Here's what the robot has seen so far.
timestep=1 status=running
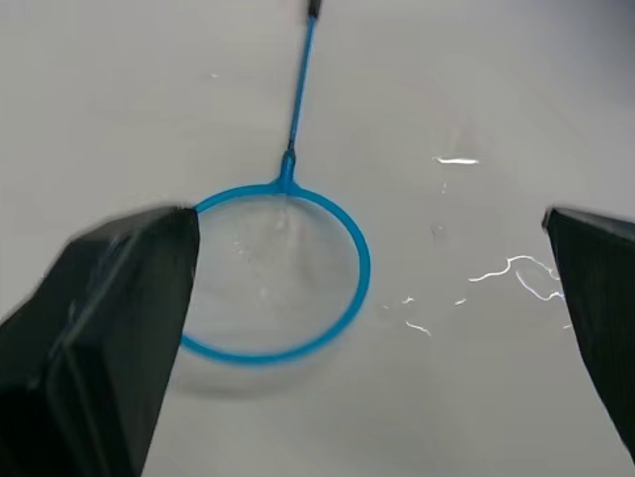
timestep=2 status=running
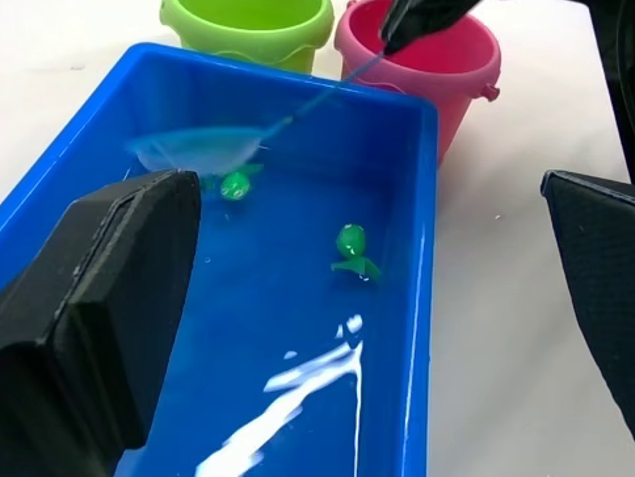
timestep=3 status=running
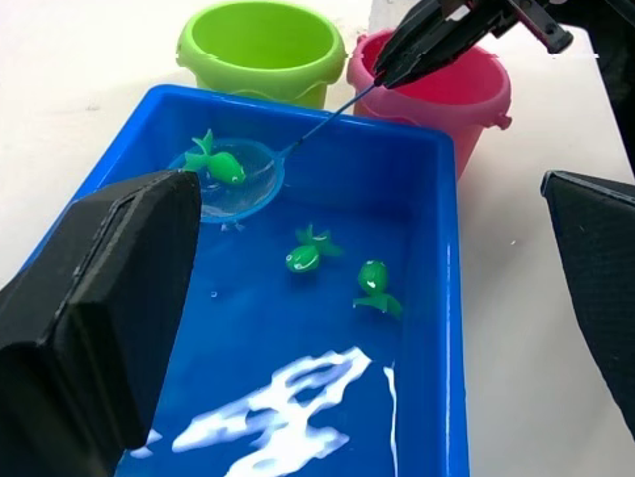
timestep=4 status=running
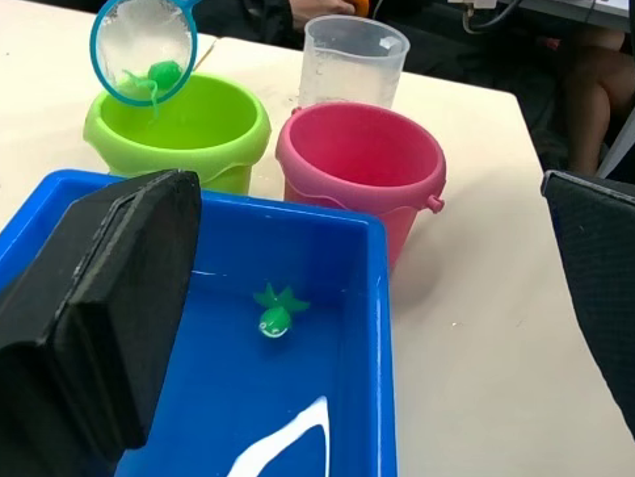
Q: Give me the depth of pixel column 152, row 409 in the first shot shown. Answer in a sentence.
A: I'd estimate 8 cm.
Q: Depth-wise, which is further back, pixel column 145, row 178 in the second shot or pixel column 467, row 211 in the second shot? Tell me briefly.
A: Looks like pixel column 467, row 211 in the second shot.
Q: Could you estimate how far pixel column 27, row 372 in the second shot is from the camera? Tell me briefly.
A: Depth: 6 cm.
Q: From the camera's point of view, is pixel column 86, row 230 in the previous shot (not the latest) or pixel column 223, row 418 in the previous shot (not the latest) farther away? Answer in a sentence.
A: Pixel column 223, row 418 in the previous shot (not the latest) is farther.
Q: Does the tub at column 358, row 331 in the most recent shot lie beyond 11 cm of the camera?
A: yes
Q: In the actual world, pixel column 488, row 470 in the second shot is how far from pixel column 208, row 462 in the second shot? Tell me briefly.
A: Roughly 13 cm in a straight line.
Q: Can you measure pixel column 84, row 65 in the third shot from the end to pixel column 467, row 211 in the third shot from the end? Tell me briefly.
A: Close to 32 cm.
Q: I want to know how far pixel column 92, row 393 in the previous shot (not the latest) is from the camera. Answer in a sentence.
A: That's 6 cm.
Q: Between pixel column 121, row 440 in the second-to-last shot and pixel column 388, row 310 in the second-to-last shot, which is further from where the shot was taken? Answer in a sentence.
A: Pixel column 388, row 310 in the second-to-last shot is deeper.
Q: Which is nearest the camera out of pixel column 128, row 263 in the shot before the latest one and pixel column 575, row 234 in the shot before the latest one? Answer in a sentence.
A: Pixel column 128, row 263 in the shot before the latest one is the nearer one.
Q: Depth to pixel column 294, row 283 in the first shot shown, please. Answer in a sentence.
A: Pixel column 294, row 283 in the first shot shown sits about 15 cm away.
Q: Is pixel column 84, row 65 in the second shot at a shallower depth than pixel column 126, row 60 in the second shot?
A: no
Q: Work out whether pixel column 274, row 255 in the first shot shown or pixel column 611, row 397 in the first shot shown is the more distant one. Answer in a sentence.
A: Pixel column 274, row 255 in the first shot shown, it's more distant.
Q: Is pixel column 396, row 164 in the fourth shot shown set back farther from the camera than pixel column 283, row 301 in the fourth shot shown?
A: yes
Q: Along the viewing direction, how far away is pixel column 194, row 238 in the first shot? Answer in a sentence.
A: It's 10 cm away.
